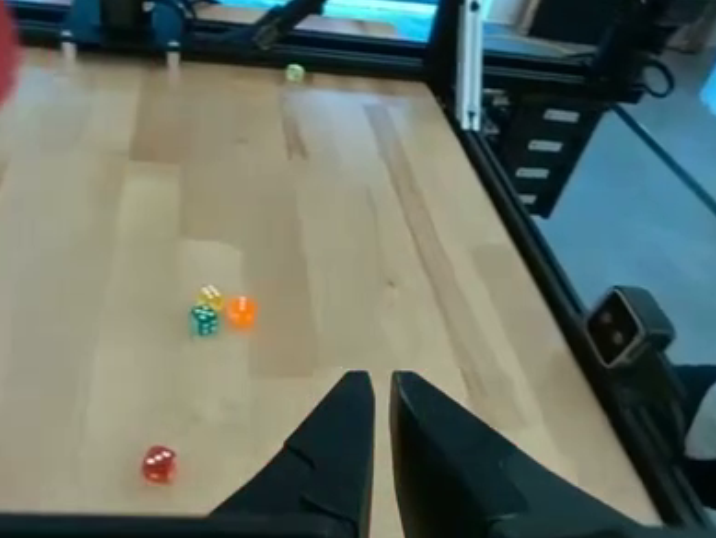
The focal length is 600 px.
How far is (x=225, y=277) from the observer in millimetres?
416

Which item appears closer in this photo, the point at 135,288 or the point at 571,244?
the point at 135,288

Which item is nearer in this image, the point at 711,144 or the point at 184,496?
the point at 184,496

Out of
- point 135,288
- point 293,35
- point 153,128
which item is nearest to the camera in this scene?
point 135,288

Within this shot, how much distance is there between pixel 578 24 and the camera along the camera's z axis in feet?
10.284

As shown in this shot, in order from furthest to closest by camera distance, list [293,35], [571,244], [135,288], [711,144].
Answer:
[711,144] → [571,244] → [293,35] → [135,288]

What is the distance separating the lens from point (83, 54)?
61.3 cm

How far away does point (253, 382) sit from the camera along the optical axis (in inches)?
14.00

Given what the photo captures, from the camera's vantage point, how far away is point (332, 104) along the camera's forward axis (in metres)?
0.643

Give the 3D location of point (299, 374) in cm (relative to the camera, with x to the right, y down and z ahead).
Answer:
(-3.7, 6.6, 36.8)

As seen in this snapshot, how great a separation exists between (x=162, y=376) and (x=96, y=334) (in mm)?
52

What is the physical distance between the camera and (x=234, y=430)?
1.080 ft

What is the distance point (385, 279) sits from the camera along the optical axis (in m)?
0.453

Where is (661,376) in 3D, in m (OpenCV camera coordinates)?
(0.209, 0.075, 0.421)

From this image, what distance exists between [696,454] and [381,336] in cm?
22.8

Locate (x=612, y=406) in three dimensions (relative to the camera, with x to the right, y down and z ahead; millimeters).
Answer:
(174, 95, 417)

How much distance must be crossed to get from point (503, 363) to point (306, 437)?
1.180 ft

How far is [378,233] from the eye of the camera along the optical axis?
0.493 m

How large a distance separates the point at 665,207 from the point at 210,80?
2402mm

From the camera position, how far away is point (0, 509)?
0.267m

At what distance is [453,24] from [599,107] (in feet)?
1.170

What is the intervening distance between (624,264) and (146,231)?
81.77 inches

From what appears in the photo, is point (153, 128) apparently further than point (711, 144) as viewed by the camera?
No
